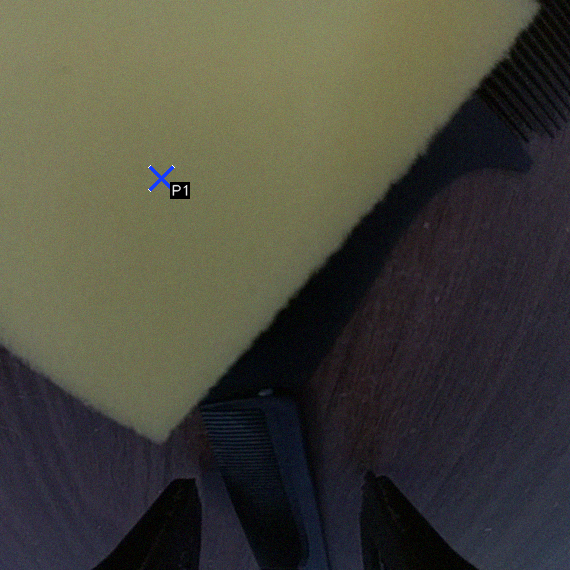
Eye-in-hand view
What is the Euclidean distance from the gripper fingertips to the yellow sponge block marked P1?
8.6 centimetres
